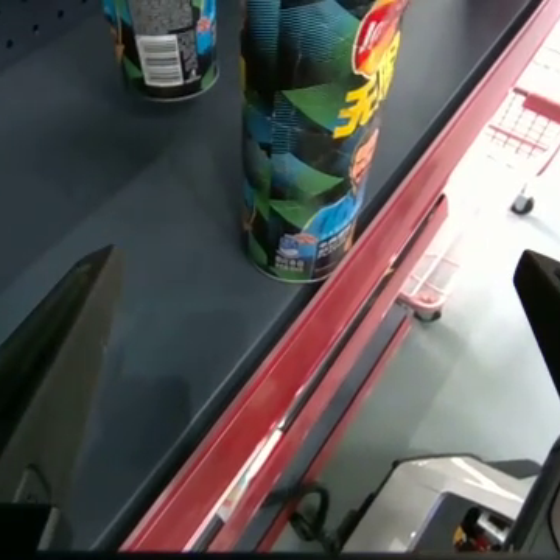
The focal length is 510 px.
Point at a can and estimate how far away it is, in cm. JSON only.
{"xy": [321, 44], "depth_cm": 17.2}
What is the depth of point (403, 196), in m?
0.343
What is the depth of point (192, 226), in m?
0.319
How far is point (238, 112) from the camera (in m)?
0.371
